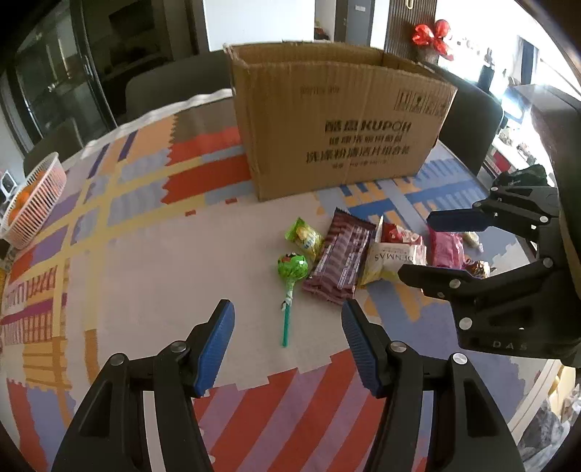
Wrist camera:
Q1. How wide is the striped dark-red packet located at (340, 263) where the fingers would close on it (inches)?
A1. 1.6 in

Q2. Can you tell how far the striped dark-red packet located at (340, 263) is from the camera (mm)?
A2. 194 mm

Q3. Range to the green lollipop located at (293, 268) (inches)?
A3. 7.1 in

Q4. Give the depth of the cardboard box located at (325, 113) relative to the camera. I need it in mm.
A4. 162 mm

